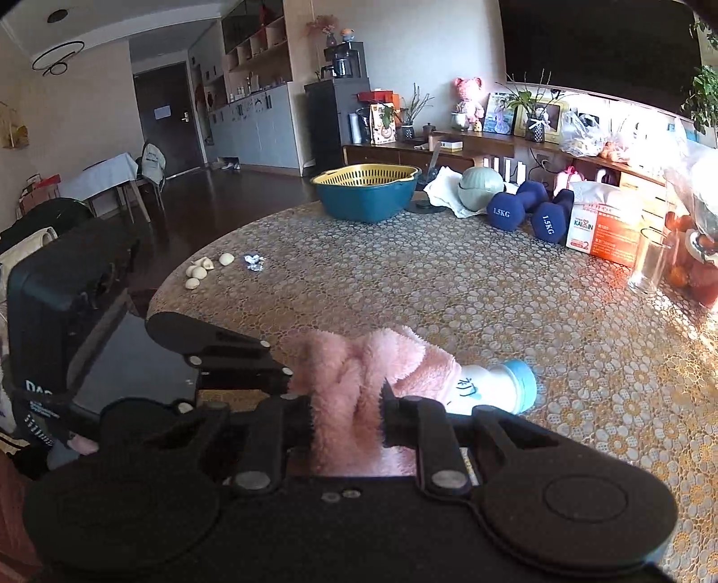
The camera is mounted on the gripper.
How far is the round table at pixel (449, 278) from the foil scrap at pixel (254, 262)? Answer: 283 mm
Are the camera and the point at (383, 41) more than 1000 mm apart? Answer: Yes
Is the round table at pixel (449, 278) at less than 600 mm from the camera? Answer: Yes
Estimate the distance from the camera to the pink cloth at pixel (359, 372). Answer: 117 mm
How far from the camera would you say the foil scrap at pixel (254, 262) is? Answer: 488 mm
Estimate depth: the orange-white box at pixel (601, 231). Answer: 379 mm
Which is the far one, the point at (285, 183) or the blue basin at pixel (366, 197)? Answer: The point at (285, 183)
